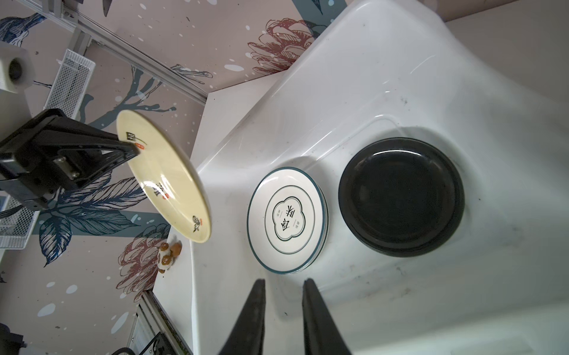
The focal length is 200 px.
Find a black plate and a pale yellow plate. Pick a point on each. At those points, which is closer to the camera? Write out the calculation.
Black plate: pixel (400, 191), depth ~ 27.6 cm
Pale yellow plate: pixel (164, 173), depth ~ 24.5 cm
Depths: 24.5 < 27.6
Answer: pale yellow plate
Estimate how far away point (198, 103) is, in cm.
82.0
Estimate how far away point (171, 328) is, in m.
0.589
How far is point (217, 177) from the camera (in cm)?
40.0
